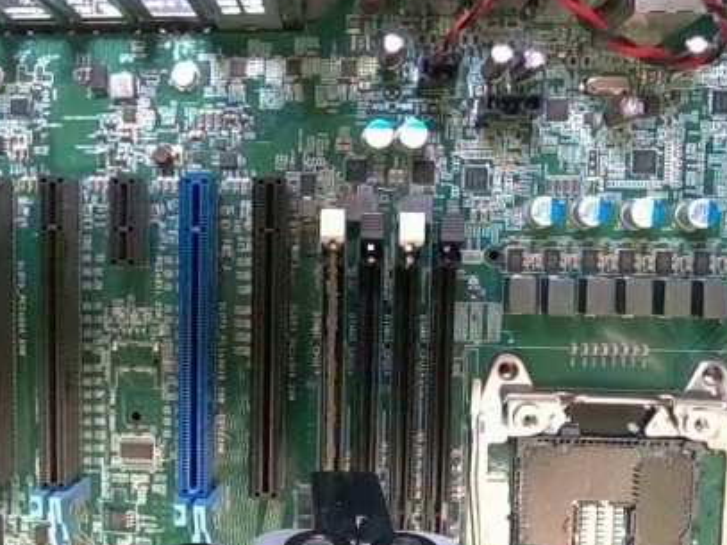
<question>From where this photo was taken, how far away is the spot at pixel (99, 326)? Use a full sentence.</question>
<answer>The camera is separated from the spot at pixel (99, 326) by 20.2 cm.</answer>
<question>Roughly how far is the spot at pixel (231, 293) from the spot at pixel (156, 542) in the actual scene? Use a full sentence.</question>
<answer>In the real scene, the spot at pixel (231, 293) and the spot at pixel (156, 542) are separated by 7.8 cm, point to point.</answer>
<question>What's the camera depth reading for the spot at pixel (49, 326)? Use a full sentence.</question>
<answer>The depth of the spot at pixel (49, 326) is 19.2 cm.</answer>
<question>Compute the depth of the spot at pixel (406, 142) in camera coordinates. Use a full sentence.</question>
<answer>Looking through the camera, the spot at pixel (406, 142) is about 19.6 cm away.</answer>
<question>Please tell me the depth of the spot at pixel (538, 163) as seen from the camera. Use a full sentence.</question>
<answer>In camera coordinates, the spot at pixel (538, 163) has a depth of 20.5 cm.</answer>
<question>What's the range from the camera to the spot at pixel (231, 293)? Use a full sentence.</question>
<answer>The spot at pixel (231, 293) appears at a camera distance of 20.3 cm.</answer>
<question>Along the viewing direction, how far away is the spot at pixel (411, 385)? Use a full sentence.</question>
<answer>From the viewpoint of this photo, the spot at pixel (411, 385) is 20.1 cm away.</answer>
